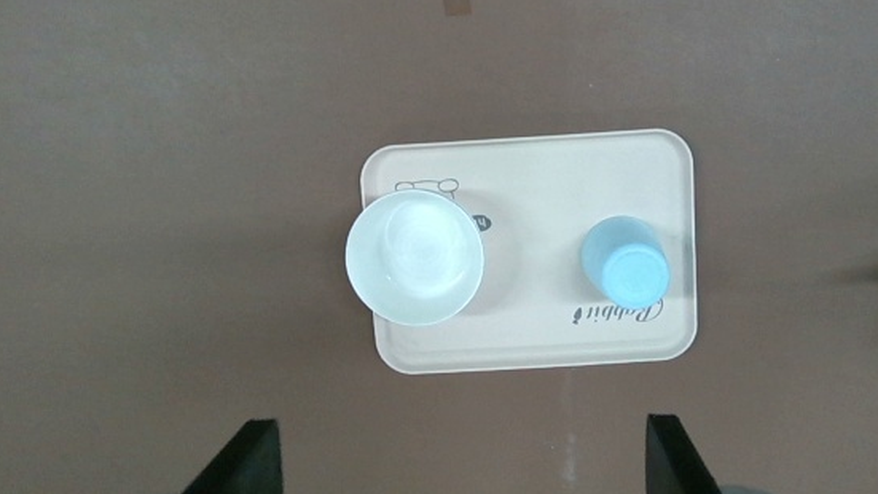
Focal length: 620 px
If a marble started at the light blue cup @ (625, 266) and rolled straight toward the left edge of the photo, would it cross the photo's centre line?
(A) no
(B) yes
(B) yes
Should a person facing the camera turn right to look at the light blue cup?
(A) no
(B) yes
(A) no
